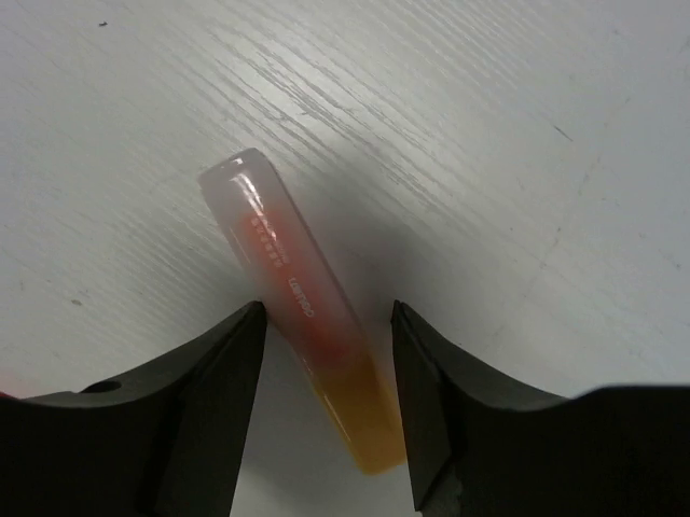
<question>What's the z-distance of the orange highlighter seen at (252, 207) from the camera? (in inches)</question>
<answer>5.5 inches.</answer>
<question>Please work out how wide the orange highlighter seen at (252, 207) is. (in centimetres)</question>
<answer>About 2.6 centimetres, judging by the image.</answer>
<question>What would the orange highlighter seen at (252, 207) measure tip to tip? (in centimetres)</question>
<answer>I'd say 12.6 centimetres.</answer>
